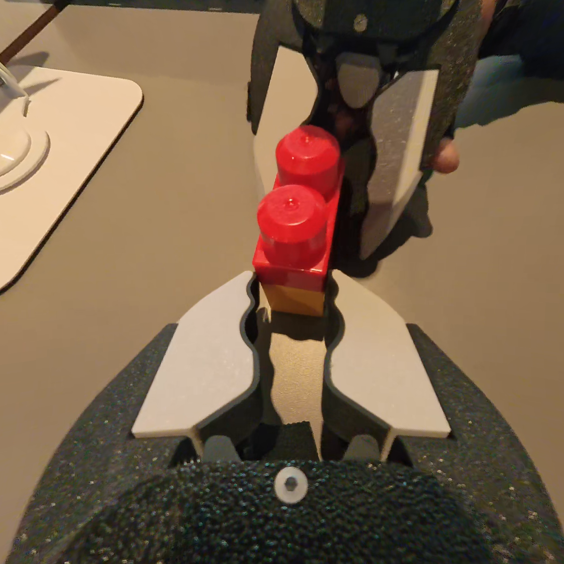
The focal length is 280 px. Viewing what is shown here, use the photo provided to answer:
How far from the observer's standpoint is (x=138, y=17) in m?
0.328

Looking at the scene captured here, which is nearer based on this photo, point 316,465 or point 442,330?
point 316,465

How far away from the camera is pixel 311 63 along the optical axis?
147mm

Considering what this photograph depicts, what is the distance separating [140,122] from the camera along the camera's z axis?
0.830 feet

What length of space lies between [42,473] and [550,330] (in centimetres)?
28.0

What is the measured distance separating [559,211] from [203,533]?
252 millimetres

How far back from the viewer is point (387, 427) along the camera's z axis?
5.9cm

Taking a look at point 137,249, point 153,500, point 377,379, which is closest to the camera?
point 153,500

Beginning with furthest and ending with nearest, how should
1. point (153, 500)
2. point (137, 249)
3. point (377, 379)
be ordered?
point (137, 249) → point (377, 379) → point (153, 500)

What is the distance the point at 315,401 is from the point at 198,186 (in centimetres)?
17.3

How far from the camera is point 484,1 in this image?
144 mm

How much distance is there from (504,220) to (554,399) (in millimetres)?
111

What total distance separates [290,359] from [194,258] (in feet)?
0.305

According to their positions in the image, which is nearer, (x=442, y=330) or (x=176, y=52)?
(x=442, y=330)

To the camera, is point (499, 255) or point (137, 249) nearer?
point (499, 255)

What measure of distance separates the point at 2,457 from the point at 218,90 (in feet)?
0.988

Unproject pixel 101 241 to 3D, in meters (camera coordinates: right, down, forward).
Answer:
(-0.125, -0.027, 0.201)

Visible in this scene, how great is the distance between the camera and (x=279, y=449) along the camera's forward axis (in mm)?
134

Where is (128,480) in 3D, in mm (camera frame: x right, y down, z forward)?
(-29, 38, 52)

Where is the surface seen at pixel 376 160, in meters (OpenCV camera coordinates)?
(0.049, -0.061, 0.142)

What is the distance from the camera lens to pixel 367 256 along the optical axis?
165 millimetres

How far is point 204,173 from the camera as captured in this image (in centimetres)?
22.1

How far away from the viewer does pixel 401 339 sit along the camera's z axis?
8.3 cm
